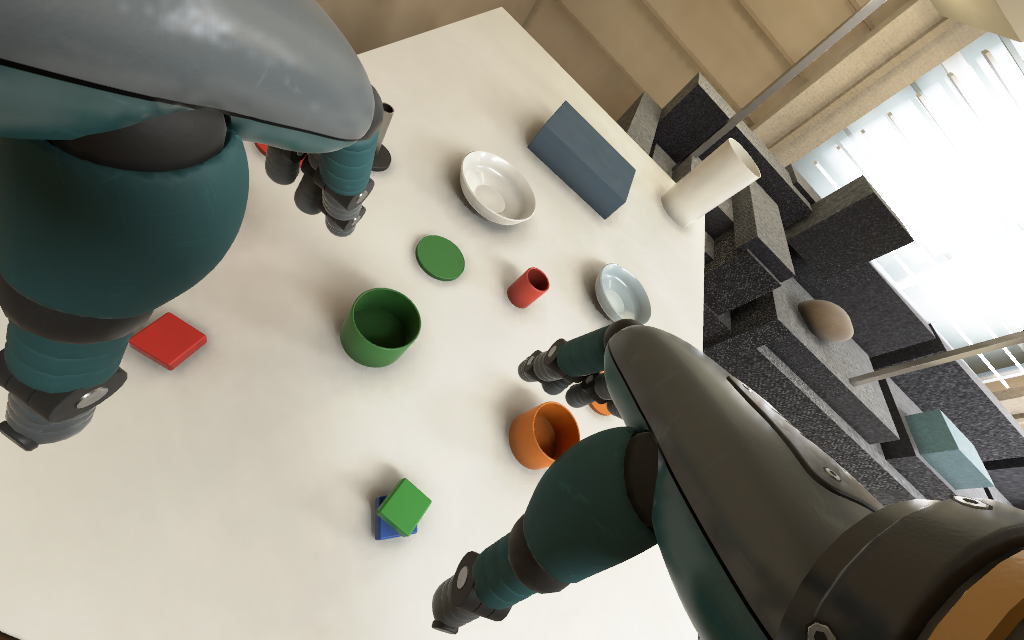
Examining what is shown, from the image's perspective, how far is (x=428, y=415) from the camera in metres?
0.405

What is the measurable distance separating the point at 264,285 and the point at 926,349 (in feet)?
9.937

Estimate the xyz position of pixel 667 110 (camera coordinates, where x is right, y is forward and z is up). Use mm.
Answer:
(695, 1703, 937)

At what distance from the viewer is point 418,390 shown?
411mm

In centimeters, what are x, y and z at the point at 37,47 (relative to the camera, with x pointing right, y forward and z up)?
(-4.6, 3.7, 2.7)

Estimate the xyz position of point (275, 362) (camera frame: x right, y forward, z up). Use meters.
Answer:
(-0.215, 0.347, -0.039)

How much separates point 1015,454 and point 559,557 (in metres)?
3.773

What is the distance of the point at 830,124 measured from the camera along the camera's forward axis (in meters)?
1.979

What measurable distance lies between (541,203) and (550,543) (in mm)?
666

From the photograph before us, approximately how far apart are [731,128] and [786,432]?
1827 millimetres

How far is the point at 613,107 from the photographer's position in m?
2.600

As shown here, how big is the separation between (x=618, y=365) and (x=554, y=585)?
0.065 metres

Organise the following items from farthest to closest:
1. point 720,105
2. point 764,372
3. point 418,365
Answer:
point 764,372, point 720,105, point 418,365

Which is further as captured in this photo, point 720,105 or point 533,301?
point 720,105

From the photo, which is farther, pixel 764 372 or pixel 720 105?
pixel 764 372

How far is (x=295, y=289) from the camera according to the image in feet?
1.266

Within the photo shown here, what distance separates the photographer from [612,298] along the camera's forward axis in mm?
684

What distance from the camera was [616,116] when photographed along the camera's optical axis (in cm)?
263.1

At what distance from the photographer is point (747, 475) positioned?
2.80 inches

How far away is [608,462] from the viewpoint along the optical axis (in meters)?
0.092

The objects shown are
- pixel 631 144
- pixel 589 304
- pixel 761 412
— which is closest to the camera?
pixel 761 412

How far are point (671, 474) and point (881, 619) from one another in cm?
3.7
